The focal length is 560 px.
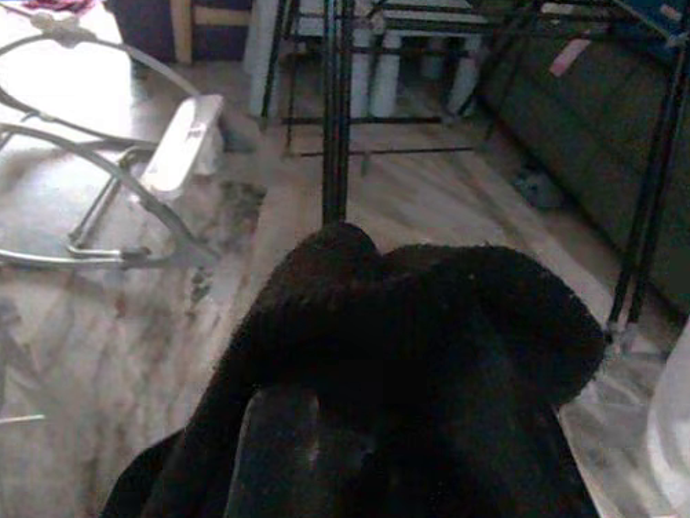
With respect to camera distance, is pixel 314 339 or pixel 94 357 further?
pixel 94 357

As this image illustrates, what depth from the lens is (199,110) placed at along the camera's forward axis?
1.05 meters

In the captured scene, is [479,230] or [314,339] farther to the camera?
[479,230]

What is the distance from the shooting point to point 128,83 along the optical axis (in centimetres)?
139.7

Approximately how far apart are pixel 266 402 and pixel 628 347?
3.629ft

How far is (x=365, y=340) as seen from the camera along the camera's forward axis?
0.06 m

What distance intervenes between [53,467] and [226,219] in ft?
1.77

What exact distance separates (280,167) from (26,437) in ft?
2.41

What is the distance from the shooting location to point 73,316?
90.5cm

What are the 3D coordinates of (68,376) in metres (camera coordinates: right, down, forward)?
(-0.413, 0.176, 0.831)

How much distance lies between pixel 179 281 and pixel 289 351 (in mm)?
967

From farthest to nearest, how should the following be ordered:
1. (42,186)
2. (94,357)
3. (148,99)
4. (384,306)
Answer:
(148,99) → (42,186) → (94,357) → (384,306)

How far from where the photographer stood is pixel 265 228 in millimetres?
1118

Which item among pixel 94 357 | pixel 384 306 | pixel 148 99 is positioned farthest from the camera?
pixel 148 99

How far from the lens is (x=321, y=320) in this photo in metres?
0.06

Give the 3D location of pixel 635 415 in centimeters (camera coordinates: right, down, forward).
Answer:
(48.3, 26.0, 93.1)

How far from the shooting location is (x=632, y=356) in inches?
40.21

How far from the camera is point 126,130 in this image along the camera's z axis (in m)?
1.26

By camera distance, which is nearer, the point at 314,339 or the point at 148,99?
the point at 314,339

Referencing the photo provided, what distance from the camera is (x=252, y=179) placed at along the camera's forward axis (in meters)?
1.22

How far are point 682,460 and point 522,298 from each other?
824 mm

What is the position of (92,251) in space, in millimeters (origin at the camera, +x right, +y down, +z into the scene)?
(-449, -13, 989)

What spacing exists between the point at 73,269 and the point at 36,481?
37.3 centimetres
